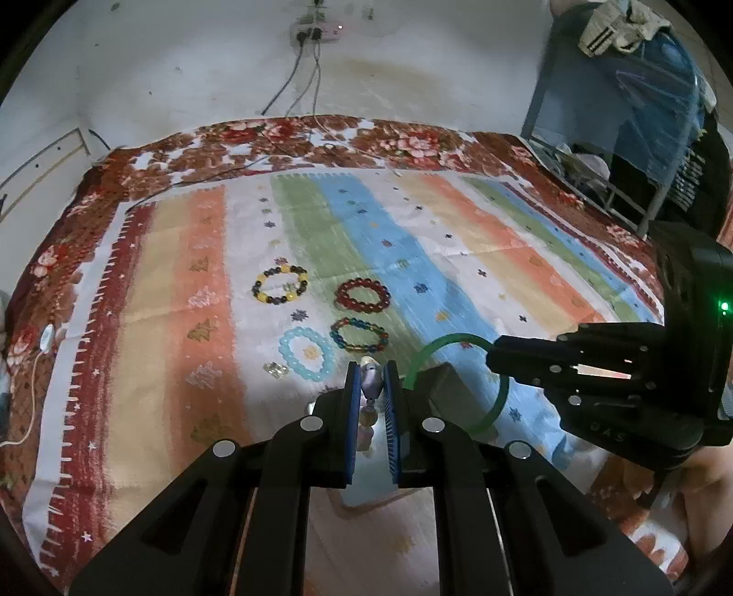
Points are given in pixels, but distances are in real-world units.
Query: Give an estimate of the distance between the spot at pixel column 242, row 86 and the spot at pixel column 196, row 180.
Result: About 48.7cm, straight-line.
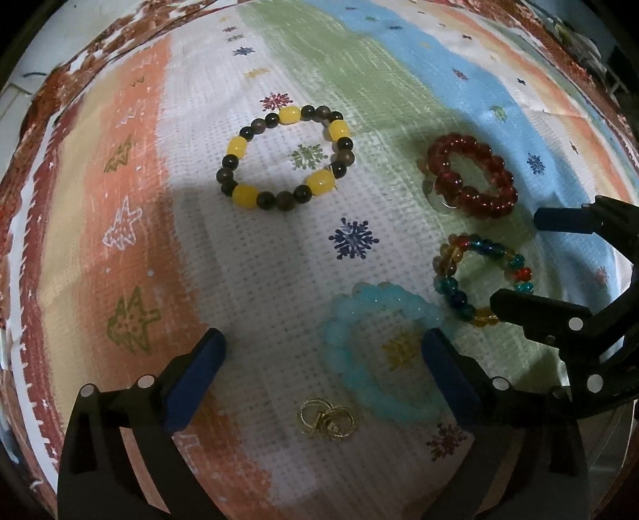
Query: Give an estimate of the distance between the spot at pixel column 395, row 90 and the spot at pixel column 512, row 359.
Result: About 20.7cm, straight-line.
